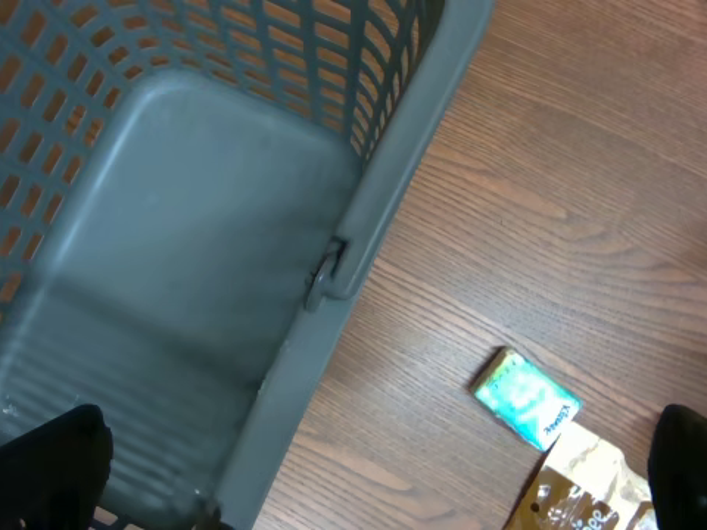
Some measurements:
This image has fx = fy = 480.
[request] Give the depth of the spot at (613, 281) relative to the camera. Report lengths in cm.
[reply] 43.1
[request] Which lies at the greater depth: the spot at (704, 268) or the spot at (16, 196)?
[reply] spot at (704, 268)
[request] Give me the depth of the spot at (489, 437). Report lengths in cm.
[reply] 41.8
